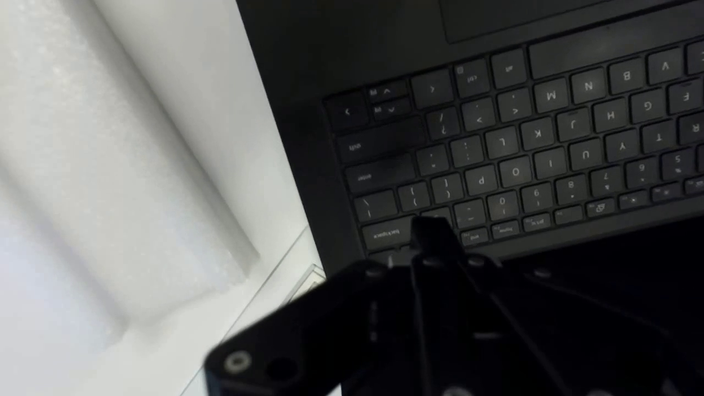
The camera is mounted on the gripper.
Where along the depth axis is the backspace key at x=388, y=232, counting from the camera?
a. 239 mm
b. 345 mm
a. 239 mm
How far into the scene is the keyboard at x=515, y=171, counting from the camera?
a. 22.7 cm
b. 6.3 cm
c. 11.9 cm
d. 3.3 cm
a. 22.7 cm
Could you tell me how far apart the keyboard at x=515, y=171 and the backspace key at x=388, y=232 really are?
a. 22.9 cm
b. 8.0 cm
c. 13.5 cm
b. 8.0 cm
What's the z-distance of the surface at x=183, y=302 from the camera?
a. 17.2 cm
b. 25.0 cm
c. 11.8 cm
b. 25.0 cm
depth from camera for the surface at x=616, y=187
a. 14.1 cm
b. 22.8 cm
b. 22.8 cm
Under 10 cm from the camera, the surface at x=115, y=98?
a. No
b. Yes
a. No
